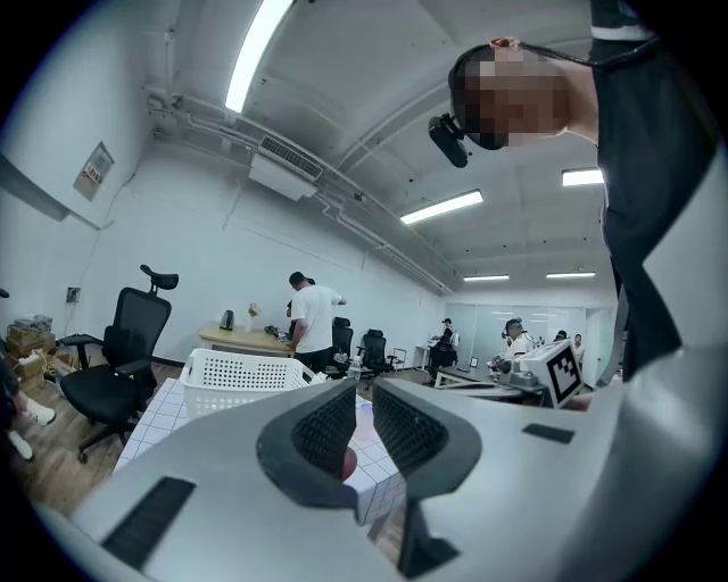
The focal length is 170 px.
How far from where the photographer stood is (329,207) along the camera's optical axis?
250.7 centimetres

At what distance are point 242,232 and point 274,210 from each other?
0.629 meters

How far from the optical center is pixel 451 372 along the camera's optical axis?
1.920 m

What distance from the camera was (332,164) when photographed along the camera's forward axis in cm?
234.6

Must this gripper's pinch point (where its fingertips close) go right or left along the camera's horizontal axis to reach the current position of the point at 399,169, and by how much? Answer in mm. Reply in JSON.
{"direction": "right", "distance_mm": 584}

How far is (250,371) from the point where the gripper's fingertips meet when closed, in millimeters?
584

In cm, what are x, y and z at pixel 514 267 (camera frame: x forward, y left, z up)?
(425.2, -463.0, 77.1)

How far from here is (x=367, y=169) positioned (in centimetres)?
253.4

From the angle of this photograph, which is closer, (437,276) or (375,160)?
(375,160)

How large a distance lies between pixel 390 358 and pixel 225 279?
3.378m

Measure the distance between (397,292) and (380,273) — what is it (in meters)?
0.763

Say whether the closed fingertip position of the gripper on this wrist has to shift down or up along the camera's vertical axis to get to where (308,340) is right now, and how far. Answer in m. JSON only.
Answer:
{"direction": "down", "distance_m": 0.414}

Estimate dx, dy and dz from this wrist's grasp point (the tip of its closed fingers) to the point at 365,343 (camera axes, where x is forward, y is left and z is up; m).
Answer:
(3.336, -0.037, -0.999)

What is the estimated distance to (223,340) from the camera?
1.274 meters

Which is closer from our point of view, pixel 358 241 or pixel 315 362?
pixel 315 362

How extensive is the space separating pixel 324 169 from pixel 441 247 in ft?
12.091

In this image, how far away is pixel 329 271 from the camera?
3.127m

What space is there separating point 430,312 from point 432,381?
97.22 inches

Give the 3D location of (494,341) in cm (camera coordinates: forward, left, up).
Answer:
(415.2, -375.0, -140.5)

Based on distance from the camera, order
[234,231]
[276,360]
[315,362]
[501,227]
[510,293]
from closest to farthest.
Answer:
1. [276,360]
2. [315,362]
3. [234,231]
4. [501,227]
5. [510,293]

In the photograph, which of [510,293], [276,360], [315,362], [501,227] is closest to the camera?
[276,360]

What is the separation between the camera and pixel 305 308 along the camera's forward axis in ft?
5.236

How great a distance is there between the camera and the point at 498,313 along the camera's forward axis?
4320mm

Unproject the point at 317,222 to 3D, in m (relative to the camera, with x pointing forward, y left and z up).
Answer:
(2.969, 0.835, 1.298)

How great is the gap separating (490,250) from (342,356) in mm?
4626

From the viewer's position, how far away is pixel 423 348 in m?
4.874

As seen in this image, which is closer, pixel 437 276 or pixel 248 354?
pixel 248 354
